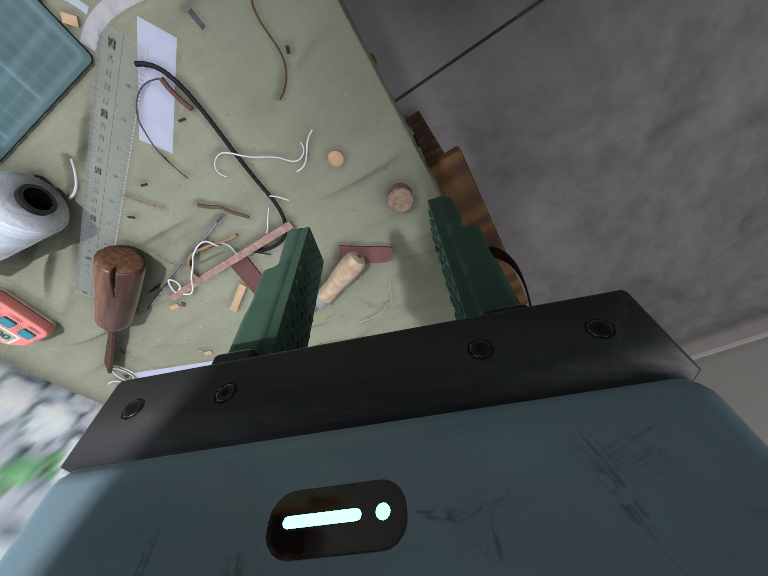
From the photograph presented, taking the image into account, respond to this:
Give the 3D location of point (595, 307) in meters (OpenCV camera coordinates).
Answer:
(0.039, 0.004, 0.061)

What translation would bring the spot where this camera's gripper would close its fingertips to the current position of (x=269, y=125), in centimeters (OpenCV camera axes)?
(-8.4, -10.1, 10.4)

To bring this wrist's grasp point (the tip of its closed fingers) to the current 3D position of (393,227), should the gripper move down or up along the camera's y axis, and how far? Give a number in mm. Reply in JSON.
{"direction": "up", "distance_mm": 32}

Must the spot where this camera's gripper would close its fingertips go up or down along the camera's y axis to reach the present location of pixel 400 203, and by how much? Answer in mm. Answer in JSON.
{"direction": "up", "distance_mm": 47}

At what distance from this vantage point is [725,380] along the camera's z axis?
1349mm

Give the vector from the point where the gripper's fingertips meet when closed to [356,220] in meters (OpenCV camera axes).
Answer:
(-0.021, -0.038, 0.157)

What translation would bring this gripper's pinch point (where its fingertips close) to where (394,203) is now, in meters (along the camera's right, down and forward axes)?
(0.014, -0.047, 0.133)

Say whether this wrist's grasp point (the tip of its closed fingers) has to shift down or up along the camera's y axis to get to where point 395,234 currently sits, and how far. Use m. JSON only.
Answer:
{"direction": "up", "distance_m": 0.026}

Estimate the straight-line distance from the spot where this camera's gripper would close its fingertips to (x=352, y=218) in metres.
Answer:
0.163

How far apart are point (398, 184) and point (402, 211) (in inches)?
0.91

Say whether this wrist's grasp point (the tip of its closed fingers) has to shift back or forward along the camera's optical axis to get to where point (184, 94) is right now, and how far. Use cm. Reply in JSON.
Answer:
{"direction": "forward", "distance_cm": 9.1}

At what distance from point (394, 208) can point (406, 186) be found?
2.1 centimetres

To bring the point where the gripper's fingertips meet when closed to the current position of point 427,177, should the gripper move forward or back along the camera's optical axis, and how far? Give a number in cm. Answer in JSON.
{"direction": "forward", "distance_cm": 13.5}

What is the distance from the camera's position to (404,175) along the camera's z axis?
0.284 meters

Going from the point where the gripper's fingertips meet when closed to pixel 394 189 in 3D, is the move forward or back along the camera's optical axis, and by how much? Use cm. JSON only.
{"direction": "forward", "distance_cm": 12.7}

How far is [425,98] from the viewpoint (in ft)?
2.887

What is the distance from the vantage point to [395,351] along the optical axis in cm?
6.4

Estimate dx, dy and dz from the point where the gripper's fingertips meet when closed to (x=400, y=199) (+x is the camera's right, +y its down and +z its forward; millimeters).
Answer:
(19, -50, 131)

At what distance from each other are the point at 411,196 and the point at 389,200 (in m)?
0.019

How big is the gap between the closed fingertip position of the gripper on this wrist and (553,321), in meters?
0.102
